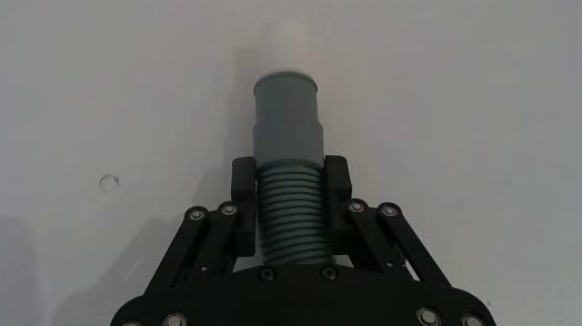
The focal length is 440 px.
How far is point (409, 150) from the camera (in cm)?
19.7
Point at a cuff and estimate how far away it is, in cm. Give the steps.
Position in the image: (286, 118)
Endpoints: (256, 119), (318, 119)
Span in pixels = 318 - 256 = 62 px
Real span: about 2.5 cm
Depth = focal length * real span / span in pixels = 440 * 2.5 / 62 = 17.7 cm
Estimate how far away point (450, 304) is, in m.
0.109
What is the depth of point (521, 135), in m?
0.209
